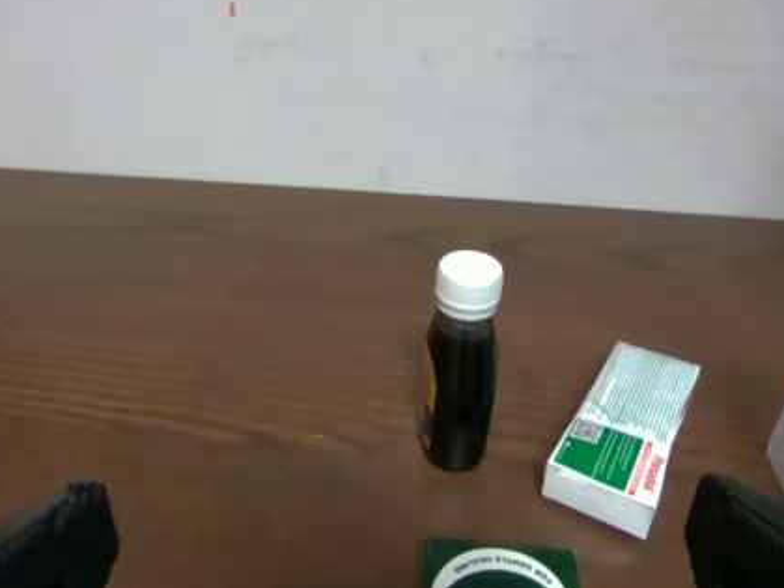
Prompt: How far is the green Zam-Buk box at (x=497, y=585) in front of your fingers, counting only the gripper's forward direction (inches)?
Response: Roughly 3.6 in.

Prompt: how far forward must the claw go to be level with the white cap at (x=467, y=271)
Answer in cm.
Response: Roughly 17.3 cm.

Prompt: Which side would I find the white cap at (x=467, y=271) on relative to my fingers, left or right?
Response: Right.

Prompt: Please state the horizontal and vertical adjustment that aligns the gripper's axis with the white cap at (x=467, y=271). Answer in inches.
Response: 1.4 in right; 1.4 in down.

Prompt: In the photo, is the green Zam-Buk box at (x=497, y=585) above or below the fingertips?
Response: Below.

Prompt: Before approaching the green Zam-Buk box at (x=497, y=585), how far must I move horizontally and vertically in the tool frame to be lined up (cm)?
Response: 4.4 cm right; 13.3 cm down.

